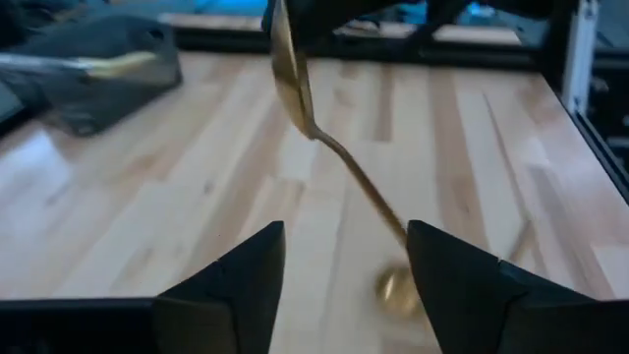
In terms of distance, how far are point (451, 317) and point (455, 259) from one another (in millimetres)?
15

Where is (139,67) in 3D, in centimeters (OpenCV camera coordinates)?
(-24.0, -15.2, 42.5)

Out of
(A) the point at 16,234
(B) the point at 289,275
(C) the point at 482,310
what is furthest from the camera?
(A) the point at 16,234

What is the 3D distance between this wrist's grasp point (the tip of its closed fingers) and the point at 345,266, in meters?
0.167

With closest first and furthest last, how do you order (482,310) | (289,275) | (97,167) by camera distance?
(482,310)
(289,275)
(97,167)

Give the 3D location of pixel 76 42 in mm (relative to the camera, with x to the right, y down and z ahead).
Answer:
(-361, -205, 471)

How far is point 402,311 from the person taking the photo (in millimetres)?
239

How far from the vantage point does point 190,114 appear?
43.6 cm

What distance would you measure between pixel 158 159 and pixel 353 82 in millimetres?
297

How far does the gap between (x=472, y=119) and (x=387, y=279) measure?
0.266 meters

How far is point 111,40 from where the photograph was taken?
1.657 ft

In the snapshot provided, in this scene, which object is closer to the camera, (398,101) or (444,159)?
(444,159)

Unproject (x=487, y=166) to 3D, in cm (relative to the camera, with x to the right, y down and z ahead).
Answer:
(18.8, -1.5, 34.9)

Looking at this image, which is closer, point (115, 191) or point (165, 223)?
point (165, 223)

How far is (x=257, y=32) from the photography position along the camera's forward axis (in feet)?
1.957

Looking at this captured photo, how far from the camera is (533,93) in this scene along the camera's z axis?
456 millimetres

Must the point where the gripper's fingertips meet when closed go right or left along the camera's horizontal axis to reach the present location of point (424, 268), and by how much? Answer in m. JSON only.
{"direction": "right", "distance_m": 0.021}

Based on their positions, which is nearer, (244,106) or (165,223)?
(165,223)

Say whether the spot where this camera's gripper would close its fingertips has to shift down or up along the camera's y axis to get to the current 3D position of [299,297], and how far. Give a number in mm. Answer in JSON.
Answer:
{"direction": "down", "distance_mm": 73}

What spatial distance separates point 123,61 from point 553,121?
22.79 inches

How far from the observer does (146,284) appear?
0.849 ft

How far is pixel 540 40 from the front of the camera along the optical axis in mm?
488

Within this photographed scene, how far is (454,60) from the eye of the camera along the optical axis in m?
0.513

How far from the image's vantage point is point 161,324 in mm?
37

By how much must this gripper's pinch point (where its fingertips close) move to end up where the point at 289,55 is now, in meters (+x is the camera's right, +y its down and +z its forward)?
(-0.021, -0.067, 0.014)

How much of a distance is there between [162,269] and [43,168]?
0.226 meters

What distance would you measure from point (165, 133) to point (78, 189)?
11.6cm
